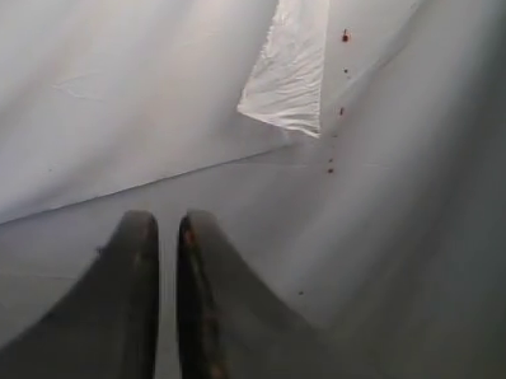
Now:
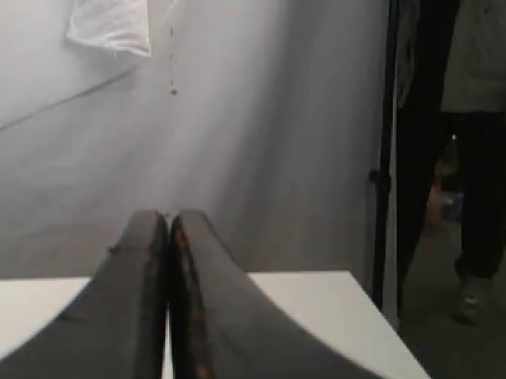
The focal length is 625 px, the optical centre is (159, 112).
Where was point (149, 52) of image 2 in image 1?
[318, 133]
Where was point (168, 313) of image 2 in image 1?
on the gripper
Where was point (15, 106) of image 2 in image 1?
[172, 164]
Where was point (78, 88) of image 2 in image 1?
[236, 156]
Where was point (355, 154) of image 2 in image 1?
out of view
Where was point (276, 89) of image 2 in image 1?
[453, 192]
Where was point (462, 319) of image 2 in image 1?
out of view
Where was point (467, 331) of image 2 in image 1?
out of view
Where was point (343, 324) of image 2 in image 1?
out of view
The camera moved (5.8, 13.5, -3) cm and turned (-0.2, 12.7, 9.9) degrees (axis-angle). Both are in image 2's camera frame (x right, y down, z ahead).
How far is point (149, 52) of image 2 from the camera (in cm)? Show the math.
Match in image 1: (318, 133)
Lens distortion: small
Without the rotation = (318, 133) rotated by (0.2, -12.7, -9.9) degrees = (178, 115)
Disparity in y = 115 - 52 = 63 px
Pixels from centre = 115 - 112 = 3 px
Depth = (focal length * move down - pixels from centre * move ahead) / disparity = (625 * 13.5 - 3 * (-3)) / 63 = (8437.5 - (-9)) / 63 = 8446.5 / 63 = 134.1 cm
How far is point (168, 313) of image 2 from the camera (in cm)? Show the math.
Match in image 1: it moves with the camera, so can't triangulate
Estimated depth: about 10.8 cm
